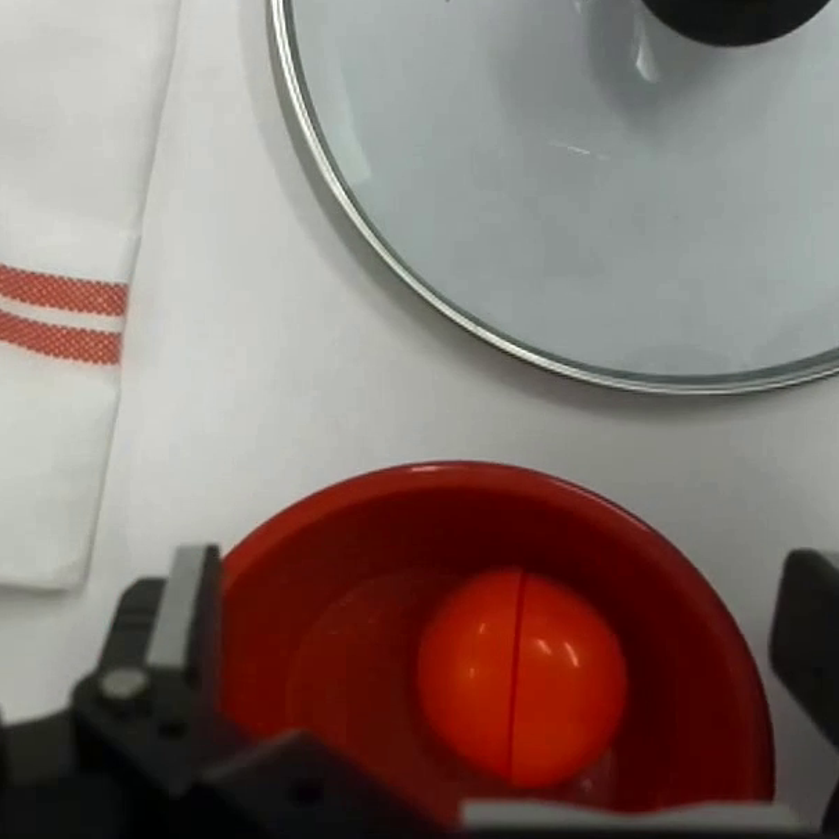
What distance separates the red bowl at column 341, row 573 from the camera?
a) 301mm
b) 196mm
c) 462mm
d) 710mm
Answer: a
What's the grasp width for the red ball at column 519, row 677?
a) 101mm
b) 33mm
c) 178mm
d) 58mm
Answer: d
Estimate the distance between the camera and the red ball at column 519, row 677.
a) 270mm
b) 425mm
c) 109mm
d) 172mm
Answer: a
